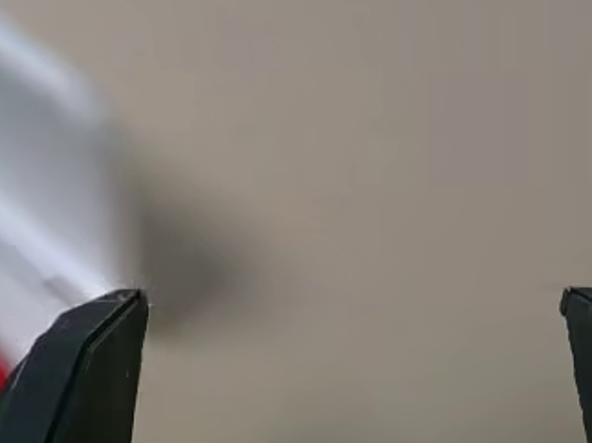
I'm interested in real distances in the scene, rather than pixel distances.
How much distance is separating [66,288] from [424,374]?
0.114 m

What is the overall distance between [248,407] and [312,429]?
21mm

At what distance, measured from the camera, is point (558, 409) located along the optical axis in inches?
8.45

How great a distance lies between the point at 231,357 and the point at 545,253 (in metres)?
0.109

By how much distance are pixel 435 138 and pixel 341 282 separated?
67mm

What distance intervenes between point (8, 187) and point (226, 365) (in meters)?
0.088

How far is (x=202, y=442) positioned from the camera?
0.211 m

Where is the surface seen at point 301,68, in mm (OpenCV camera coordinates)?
(2, -57, 279)

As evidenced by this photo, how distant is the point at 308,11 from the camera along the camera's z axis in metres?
0.292

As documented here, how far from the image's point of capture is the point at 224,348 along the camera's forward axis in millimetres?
226

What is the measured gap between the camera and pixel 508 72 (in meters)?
0.279

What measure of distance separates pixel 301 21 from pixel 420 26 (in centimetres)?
4.7

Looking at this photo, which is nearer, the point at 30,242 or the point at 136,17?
the point at 30,242

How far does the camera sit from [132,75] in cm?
27.6

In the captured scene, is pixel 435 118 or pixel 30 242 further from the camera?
pixel 435 118

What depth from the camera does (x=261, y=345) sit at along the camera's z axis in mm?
226

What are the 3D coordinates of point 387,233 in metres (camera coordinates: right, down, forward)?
(0.031, 0.004, 0.244)

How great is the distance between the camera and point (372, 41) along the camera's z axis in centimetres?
28.5

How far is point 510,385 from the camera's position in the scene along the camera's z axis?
21.8 centimetres

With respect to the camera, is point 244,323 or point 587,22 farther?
point 587,22

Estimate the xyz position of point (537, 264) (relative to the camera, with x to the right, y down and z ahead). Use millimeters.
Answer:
(80, 14, 238)
